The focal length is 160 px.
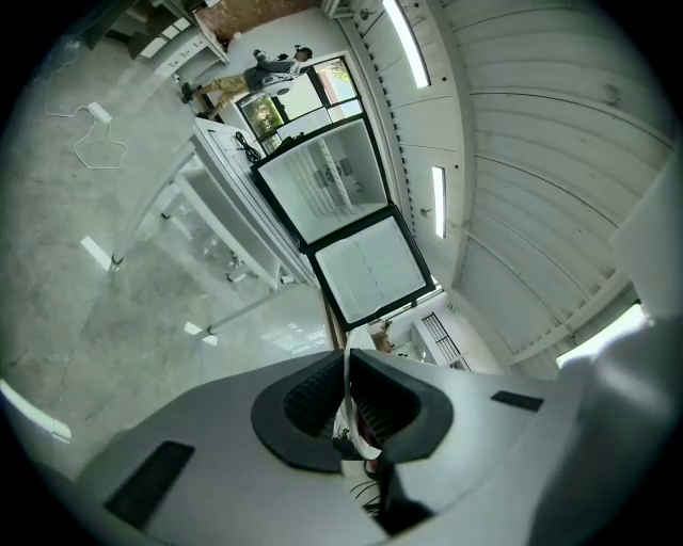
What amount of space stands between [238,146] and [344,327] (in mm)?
912

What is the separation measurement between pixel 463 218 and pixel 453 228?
1.902 feet

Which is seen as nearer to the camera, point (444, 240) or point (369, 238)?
point (369, 238)

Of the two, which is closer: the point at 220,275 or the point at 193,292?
the point at 193,292

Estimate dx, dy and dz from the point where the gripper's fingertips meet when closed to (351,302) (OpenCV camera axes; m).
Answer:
(0.028, 0.081, 0.590)

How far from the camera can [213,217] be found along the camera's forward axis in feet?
1.764

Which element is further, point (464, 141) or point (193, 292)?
point (464, 141)

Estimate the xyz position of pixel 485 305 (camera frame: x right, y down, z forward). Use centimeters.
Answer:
(278.2, 66.3, 254.3)

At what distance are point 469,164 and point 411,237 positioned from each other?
1.908 m

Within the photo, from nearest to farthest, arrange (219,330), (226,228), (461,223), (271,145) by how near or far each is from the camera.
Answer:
(226,228), (219,330), (461,223), (271,145)

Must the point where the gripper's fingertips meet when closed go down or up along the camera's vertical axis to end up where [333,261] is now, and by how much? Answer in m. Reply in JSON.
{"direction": "up", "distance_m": 0.098}

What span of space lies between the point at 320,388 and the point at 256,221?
0.567 metres

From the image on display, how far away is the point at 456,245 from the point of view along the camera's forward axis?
258.4 centimetres

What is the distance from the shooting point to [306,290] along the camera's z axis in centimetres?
78.4

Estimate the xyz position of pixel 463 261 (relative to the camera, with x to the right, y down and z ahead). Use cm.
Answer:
(237.2, -20.0, 275.7)

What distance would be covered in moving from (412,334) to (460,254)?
9.401 ft

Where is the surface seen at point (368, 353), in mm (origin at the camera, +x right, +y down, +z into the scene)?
(17, 54, 99)

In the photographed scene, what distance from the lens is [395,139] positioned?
2701 millimetres

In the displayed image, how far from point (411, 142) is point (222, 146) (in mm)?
3327

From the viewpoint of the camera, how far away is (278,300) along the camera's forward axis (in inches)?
31.53

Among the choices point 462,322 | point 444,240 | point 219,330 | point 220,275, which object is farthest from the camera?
point 462,322

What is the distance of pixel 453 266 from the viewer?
2.944m

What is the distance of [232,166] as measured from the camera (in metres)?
0.411

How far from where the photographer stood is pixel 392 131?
2.587 meters

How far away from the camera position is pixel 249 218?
1.631 feet

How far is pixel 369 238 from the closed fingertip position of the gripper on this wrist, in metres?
0.631

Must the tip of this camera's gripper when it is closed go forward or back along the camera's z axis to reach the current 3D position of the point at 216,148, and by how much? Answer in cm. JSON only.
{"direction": "forward", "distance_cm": 23.1}
